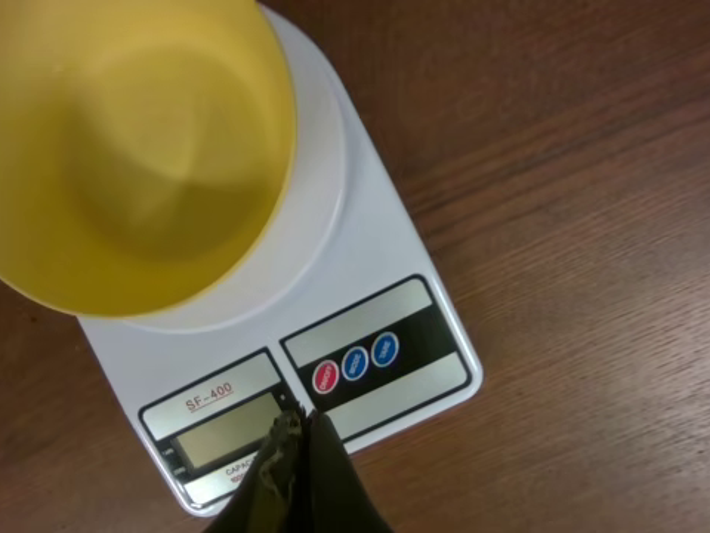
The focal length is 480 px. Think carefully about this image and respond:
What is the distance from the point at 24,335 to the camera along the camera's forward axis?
230 mm

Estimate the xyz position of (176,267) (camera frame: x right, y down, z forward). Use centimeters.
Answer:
(-6.9, 0.0, 18.0)

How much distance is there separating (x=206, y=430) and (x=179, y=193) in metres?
0.106

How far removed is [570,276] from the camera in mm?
230

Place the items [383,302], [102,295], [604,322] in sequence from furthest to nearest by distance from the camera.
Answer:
1. [604,322]
2. [383,302]
3. [102,295]

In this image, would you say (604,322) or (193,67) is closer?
(193,67)

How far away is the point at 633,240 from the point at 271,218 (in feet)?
0.576

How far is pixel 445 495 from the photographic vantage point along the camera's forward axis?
23.3 centimetres

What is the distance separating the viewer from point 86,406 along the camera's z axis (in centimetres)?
23.1

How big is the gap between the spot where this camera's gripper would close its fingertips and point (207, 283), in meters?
0.071

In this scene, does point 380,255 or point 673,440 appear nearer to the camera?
point 380,255

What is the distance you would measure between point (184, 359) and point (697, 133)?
0.251 m

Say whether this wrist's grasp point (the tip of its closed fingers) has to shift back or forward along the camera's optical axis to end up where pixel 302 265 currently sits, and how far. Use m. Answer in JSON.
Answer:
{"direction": "forward", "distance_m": 0.100}

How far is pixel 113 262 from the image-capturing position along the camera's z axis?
7.03 inches

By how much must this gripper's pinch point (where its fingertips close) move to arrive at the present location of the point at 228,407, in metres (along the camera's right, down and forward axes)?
(-0.047, 0.029, 0.116)

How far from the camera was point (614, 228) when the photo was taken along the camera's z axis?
229mm

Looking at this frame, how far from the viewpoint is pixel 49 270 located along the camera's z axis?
15.8 cm

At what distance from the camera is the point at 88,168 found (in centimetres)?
18.5

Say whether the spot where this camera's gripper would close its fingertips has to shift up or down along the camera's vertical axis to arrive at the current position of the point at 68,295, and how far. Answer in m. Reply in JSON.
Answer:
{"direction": "up", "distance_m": 0.024}

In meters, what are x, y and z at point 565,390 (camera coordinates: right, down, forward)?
(0.097, 0.057, 0.232)

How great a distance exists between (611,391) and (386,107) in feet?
0.552

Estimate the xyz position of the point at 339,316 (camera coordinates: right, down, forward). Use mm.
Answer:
(-7, 21, 208)

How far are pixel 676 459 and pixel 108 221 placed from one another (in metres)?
0.273

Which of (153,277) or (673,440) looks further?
(673,440)

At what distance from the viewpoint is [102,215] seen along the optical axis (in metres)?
0.186

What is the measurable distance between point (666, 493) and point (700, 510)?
16mm

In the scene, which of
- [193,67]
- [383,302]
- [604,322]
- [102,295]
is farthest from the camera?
[604,322]
